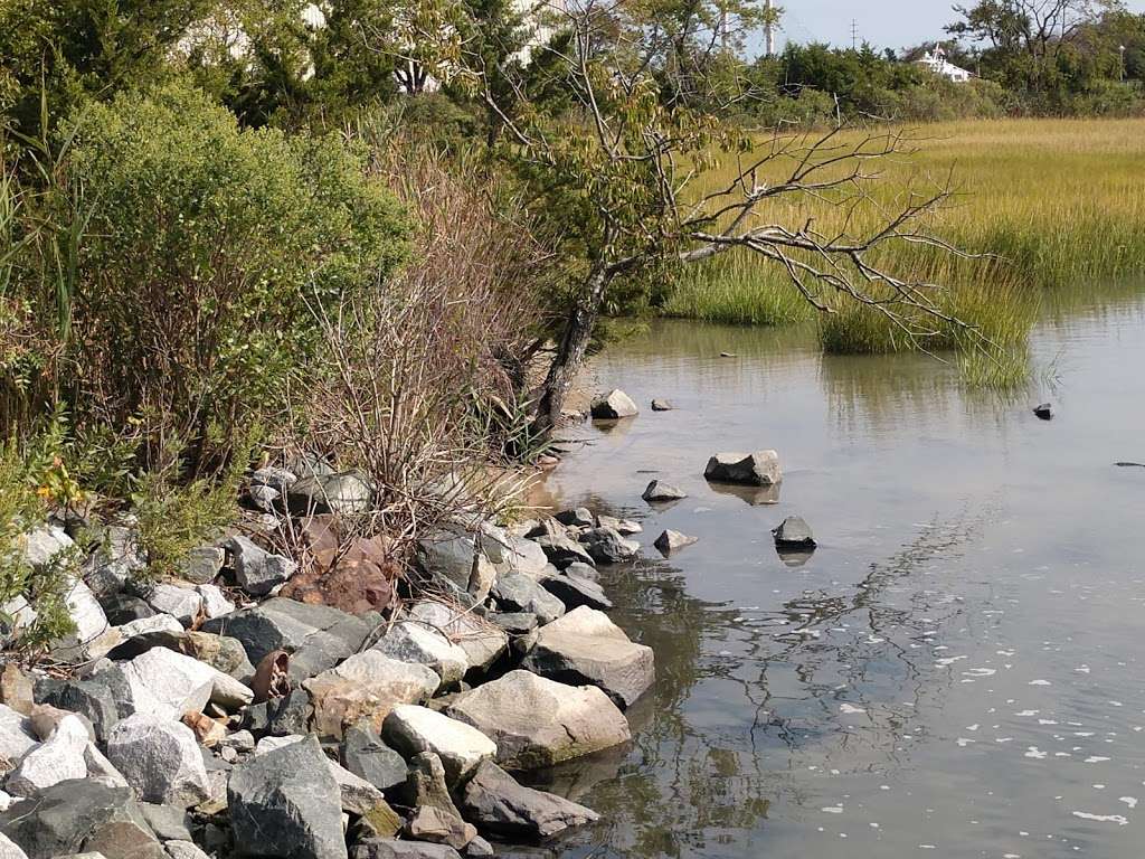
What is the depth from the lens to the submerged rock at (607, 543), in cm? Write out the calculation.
Edges: (584, 544), (639, 548)
Real size across the view ≈ 28.2 cm
Size in pixels = √((639 - 584)² + (548 - 544)²) = 55 px
Focal length ≈ 1490 px
Depth = focal length · real size / size in pixels = 1490 · 28.2 / 55 = 764.0 cm
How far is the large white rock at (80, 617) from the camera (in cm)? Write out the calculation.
Edges: (81, 578), (65, 660)
Real size across the view ≈ 29.3 cm
Size in pixels = √((81 - 65)² + (660 - 578)²) = 84 px
Depth = focal length · real size / size in pixels = 1490 · 29.3 / 84 = 519.7 cm
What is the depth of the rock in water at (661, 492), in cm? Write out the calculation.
Edges: (647, 484), (683, 499)
Real size across the view ≈ 22.5 cm
Size in pixels = √((683 - 647)² + (499 - 484)²) = 39 px
Depth = focal length · real size / size in pixels = 1490 · 22.5 / 39 = 859.6 cm
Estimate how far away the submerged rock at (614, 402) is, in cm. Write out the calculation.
Edges: (589, 412), (635, 404)
Real size across the view ≈ 35.5 cm
Size in pixels = √((635 - 589)² + (412 - 404)²) = 47 px
Depth = focal length · real size / size in pixels = 1490 · 35.5 / 47 = 1125.4 cm
